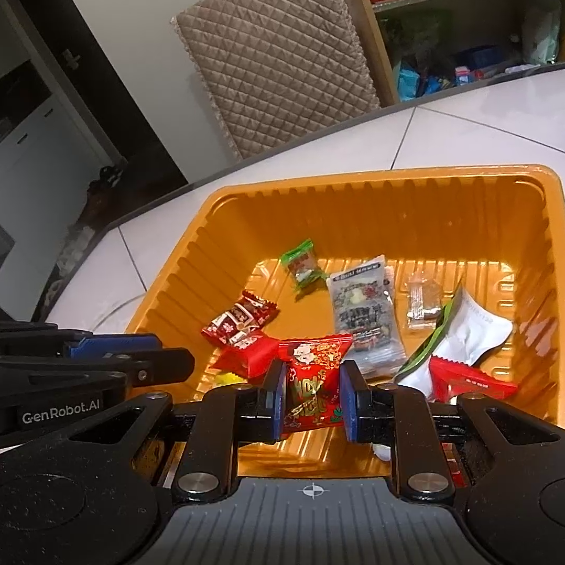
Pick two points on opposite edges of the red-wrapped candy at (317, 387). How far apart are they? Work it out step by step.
Actual size ≈ 3.5 cm
Edges: (314, 338), (321, 427)
Apparent size = √((321 - 314)² + (427 - 338)²) = 89 px
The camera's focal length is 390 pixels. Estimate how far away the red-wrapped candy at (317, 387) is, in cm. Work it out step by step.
Distance = focal length · actual size / apparent size = 390 · 3.5 / 89 = 15.3 cm
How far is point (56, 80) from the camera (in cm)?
222.1
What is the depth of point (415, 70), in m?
0.95
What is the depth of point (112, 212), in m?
2.36
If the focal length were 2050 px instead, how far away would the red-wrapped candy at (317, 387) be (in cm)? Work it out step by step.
Distance = focal length · actual size / apparent size = 2050 · 3.5 / 89 = 80.6 cm
